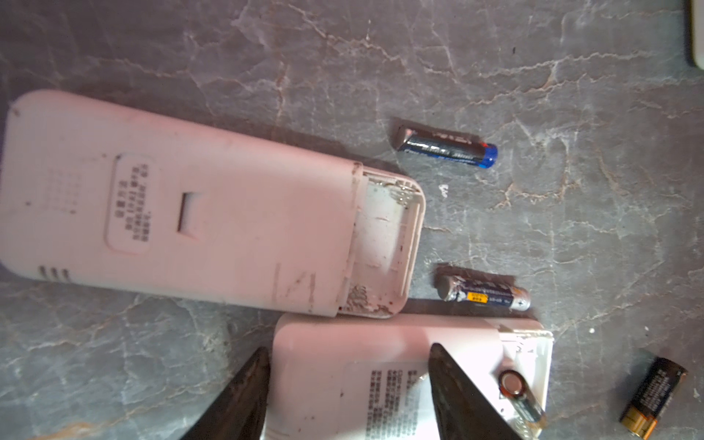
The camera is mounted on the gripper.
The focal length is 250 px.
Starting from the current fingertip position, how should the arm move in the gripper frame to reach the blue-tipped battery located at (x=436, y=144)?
0.036 m to the right, 0.068 m up, 0.038 m forward
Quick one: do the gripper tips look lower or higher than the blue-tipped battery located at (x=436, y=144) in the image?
lower
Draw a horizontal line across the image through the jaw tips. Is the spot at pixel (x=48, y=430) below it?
yes
